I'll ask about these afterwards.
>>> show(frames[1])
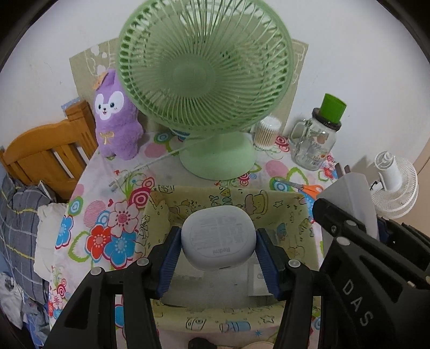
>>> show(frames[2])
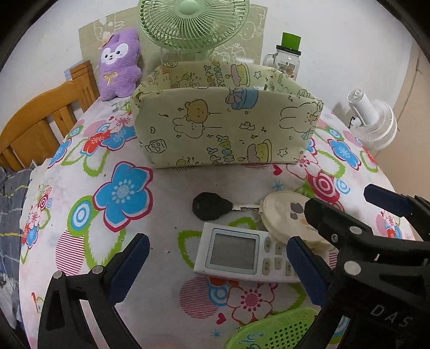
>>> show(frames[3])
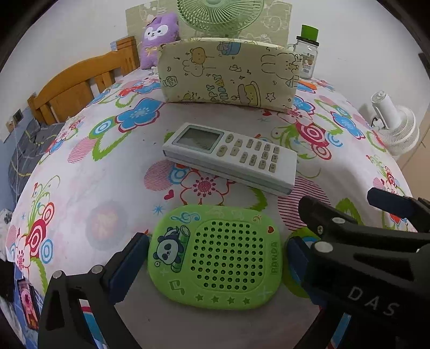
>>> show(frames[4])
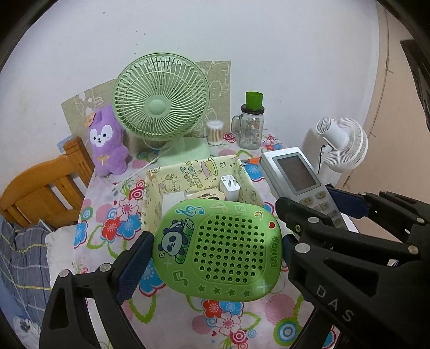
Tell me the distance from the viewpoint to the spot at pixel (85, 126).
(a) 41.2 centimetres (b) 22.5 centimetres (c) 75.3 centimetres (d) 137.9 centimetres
a

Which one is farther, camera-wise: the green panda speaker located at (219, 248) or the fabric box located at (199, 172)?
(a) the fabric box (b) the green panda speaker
a

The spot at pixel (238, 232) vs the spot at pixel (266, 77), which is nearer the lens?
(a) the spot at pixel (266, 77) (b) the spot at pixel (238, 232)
b

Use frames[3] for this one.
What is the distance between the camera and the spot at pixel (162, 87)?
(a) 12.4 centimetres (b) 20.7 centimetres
b

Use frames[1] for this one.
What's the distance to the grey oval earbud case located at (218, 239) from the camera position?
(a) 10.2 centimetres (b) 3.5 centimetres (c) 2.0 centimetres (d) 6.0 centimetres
a

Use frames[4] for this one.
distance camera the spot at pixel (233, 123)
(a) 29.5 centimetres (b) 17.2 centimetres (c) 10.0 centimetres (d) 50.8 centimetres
d

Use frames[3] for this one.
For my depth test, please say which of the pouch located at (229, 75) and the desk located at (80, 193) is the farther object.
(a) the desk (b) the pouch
b

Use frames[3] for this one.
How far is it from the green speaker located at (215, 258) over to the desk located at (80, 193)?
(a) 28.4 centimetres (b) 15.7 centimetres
b

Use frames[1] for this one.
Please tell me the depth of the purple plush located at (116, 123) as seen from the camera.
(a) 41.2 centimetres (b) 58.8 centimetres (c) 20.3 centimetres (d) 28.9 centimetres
d

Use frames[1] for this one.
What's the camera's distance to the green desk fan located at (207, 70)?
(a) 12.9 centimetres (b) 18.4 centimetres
a

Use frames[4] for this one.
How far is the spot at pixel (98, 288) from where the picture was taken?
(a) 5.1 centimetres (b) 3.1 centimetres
a

